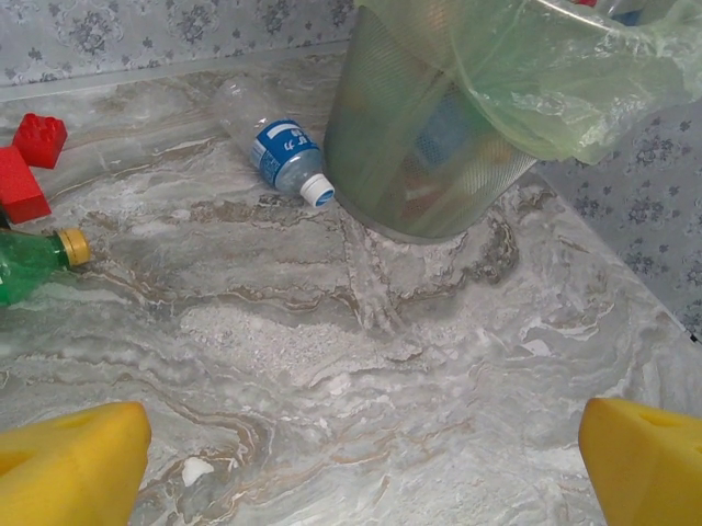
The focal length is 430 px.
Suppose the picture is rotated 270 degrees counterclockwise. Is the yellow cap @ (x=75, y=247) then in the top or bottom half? top
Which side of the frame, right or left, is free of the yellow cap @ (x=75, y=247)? right
